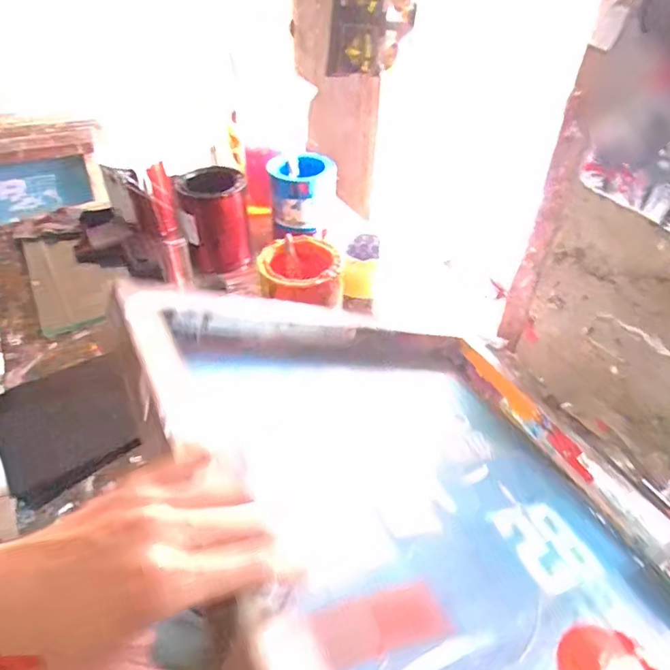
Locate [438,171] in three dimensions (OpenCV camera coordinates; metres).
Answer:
(0.209, -0.333, 1.051)

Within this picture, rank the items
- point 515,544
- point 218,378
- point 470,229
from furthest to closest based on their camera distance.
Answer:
point 470,229, point 218,378, point 515,544

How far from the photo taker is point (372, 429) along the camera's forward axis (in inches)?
18.14

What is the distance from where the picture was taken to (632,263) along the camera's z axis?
60.8cm

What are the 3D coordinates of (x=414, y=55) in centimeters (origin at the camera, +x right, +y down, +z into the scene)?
(13.3, -47.0, 87.0)

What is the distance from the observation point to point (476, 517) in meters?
0.435

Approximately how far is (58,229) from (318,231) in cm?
46.0

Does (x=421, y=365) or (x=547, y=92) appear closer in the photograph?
(x=421, y=365)

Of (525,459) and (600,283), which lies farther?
(600,283)

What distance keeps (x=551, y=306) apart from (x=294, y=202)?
422 mm

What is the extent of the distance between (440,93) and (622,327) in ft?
1.789

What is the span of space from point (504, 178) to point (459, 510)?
791 millimetres

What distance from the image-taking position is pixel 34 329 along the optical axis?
2.466 ft

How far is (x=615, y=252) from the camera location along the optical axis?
622mm

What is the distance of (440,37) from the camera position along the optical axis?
0.869 m

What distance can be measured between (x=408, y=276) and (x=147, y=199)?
0.564 meters

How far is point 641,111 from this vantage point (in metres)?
0.535

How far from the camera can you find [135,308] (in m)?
0.410

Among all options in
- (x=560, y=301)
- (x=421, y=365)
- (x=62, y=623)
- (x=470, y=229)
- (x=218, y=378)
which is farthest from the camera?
(x=470, y=229)

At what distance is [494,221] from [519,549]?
0.788 metres

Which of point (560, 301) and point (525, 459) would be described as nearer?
point (525, 459)

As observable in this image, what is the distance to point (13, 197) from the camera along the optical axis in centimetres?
141.8

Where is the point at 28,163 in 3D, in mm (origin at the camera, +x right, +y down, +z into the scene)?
(-833, -467, 1407)
